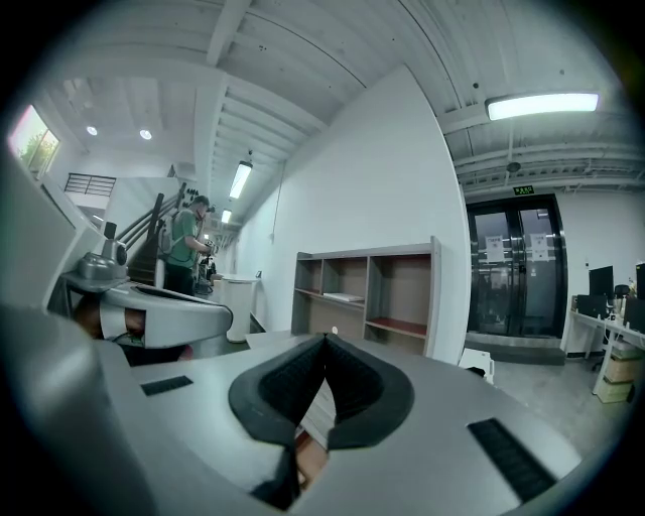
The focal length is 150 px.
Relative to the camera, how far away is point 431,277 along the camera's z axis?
42.1 centimetres

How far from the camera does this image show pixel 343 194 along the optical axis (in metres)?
0.985

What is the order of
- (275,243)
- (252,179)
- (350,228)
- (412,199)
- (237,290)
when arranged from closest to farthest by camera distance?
1. (412,199)
2. (350,228)
3. (237,290)
4. (275,243)
5. (252,179)

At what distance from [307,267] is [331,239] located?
280mm

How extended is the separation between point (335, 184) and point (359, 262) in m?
0.634

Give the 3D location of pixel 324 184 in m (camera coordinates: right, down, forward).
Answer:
(-0.003, -0.606, 1.176)

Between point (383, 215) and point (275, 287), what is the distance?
1363 millimetres

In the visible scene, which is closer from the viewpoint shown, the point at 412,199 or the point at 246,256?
the point at 412,199

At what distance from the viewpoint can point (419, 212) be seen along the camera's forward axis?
0.588m

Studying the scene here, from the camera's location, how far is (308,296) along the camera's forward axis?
3.670 ft

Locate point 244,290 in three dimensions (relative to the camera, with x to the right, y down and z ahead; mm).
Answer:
(-901, 361, 1582)

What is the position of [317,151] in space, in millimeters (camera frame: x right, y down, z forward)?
(-65, -1083, 1352)

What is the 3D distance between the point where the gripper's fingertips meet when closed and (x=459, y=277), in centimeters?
59.9

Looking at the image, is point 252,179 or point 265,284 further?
point 252,179

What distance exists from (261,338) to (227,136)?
7.844ft

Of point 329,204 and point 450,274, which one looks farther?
point 329,204

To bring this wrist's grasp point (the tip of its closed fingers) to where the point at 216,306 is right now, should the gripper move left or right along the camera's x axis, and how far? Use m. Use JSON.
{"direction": "left", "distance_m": 0.085}

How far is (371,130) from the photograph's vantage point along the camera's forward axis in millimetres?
844

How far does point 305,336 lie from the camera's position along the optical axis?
3.302 ft

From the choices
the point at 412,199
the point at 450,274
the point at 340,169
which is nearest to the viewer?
the point at 450,274

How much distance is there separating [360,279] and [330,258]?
0.197 metres

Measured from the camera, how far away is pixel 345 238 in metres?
0.920

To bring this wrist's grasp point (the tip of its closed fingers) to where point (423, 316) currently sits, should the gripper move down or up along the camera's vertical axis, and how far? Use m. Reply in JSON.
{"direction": "down", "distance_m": 0.178}

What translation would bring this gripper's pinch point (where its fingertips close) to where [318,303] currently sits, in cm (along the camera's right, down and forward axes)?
(-3.1, 25.9, 91.8)

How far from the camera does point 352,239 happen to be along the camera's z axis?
0.875 m

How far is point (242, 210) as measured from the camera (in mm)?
3732

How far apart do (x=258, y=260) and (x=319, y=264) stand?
1.553 meters
